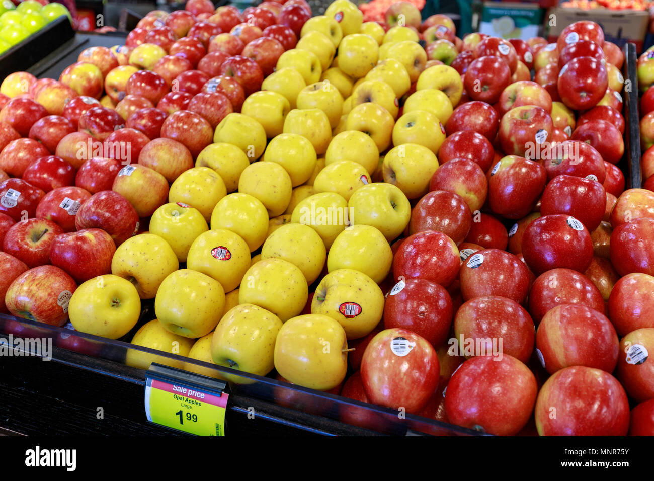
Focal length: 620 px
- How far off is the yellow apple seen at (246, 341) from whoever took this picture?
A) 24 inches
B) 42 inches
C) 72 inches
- A
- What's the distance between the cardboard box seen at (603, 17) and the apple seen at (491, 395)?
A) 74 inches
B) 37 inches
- A
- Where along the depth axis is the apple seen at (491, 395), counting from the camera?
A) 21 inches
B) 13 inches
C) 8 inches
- A
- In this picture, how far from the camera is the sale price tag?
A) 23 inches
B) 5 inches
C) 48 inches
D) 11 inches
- A
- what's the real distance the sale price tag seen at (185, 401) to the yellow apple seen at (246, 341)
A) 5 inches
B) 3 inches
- B
